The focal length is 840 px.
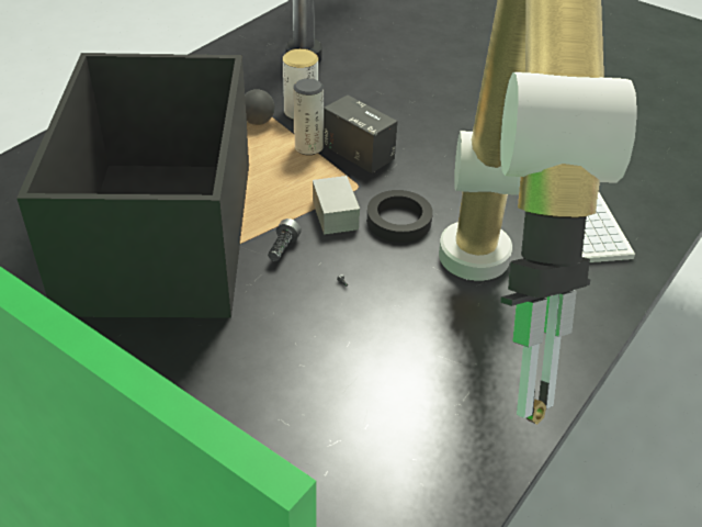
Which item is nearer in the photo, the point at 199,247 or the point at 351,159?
the point at 199,247

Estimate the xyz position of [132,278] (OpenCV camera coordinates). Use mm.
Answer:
(-307, 21, 1175)

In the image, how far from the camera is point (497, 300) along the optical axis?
1277 mm

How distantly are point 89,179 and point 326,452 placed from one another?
62.9 cm

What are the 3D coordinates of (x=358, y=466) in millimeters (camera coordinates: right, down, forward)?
(9, 254, 1052)

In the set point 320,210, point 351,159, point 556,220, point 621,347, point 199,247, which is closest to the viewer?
point 556,220

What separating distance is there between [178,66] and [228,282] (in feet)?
1.320

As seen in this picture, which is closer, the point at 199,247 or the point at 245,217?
the point at 199,247

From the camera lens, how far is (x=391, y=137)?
149.5 centimetres

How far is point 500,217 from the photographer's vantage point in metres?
1.262

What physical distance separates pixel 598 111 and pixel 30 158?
114.9 centimetres

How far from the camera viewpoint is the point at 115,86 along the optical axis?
138.6 cm

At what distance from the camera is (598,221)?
1397 millimetres

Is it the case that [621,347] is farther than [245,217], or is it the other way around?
[245,217]

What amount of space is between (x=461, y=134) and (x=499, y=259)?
21.5 cm

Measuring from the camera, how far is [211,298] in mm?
1204

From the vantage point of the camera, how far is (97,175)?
1.419 meters

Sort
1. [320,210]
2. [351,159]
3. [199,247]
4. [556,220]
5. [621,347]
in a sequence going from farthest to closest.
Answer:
[351,159] > [320,210] > [621,347] > [199,247] > [556,220]

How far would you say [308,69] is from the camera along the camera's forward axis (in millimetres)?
1551

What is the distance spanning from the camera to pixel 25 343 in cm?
47.1

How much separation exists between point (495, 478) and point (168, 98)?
814mm

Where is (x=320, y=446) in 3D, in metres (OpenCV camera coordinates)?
(-0.039, 0.234, 1.072)

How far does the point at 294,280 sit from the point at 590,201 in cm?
67.0
